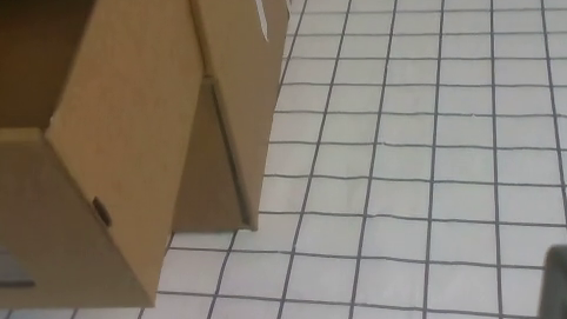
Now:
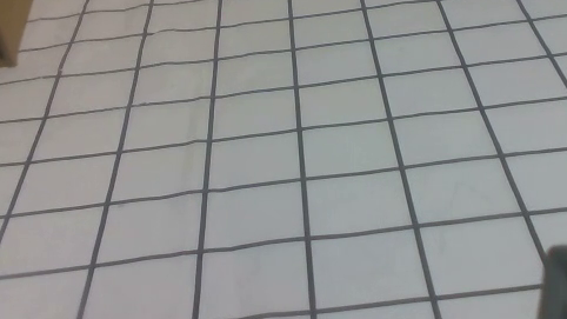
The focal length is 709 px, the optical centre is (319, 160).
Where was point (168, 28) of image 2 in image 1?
[386, 212]
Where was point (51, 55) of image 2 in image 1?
[285, 225]
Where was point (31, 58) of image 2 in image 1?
[269, 223]
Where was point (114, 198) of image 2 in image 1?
out of view
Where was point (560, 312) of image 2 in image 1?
on the gripper
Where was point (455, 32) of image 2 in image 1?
out of view
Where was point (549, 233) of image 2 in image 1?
out of view
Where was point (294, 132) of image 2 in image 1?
out of view
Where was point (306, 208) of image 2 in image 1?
out of view
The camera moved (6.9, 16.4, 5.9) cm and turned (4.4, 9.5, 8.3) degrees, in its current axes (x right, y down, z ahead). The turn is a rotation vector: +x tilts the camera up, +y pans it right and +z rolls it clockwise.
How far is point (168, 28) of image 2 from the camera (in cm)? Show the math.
Same point in image 1: (386, 212)
Lens distortion: small
Without the rotation = (386, 212) rotated by (-4.4, -9.5, -8.3) degrees = (279, 265)
Shift in y = 265 − 28 = 237 px
Pixels from centre = 265 − 160 = 105 px
Depth = (focal length × move down − pixels from centre × move ahead) / shift = (709 × 16.4 − 105 × 5.9) / 237 = (11627.6 − 619.5) / 237 = 11008.1 / 237 = 46.4 cm
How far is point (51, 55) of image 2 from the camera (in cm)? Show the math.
Same point in image 1: (285, 225)
Lens distortion: small
Without the rotation = (285, 225) rotated by (-4.4, -9.5, -8.3) degrees = (179, 295)
Shift in y = 295 − 55 = 240 px
Pixels from centre = 295 − 160 = 135 px
Depth = (focal length × move down − pixels from centre × move ahead) / shift = (709 × 16.4 − 135 × 5.9) / 240 = (11627.6 − 796.5) / 240 = 10831.1 / 240 = 45.1 cm
